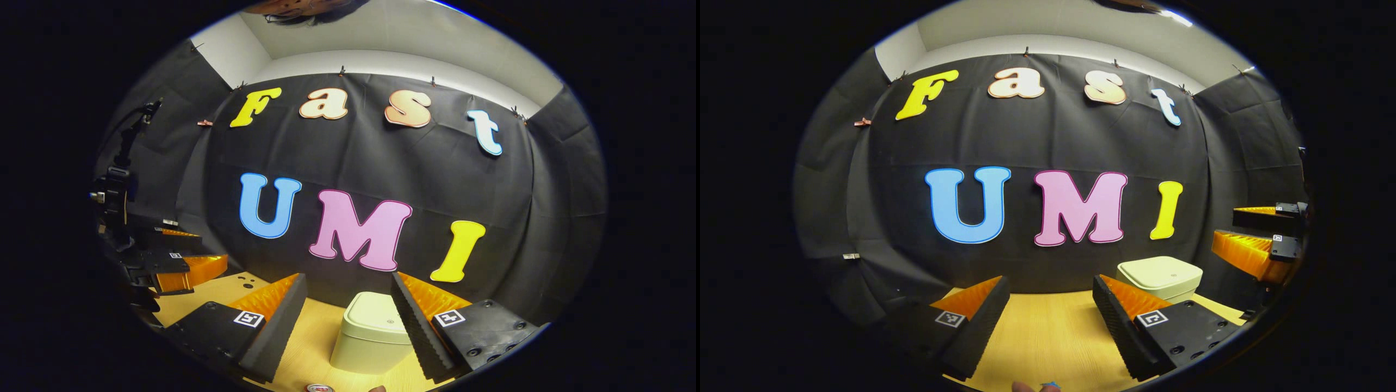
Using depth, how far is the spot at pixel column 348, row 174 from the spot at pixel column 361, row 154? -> 10.3 centimetres
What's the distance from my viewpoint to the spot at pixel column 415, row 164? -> 59.5 centimetres
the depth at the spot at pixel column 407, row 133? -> 61.1 centimetres
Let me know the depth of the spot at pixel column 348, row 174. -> 63.7 centimetres
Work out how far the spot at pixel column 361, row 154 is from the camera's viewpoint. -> 63.3 centimetres
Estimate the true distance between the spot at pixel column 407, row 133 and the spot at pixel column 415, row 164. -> 15.2 centimetres
